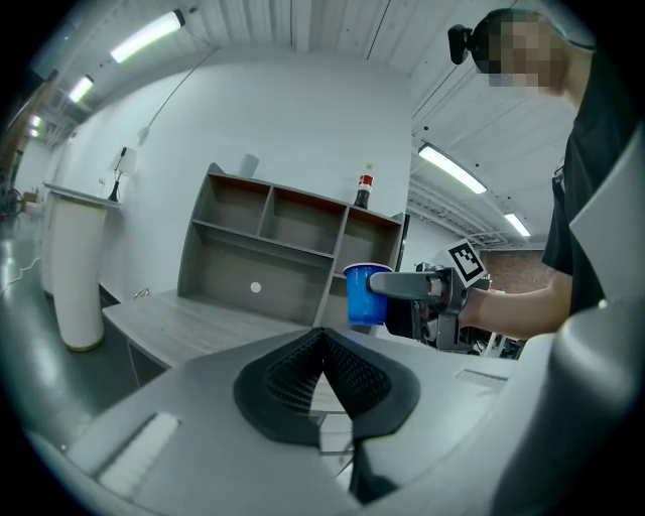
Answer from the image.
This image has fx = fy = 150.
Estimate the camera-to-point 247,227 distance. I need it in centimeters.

66.3cm.

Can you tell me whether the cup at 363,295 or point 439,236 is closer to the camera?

The cup at 363,295.

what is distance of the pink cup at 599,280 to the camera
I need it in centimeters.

No pink cup in this image.

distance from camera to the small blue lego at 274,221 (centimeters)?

Not in the image.

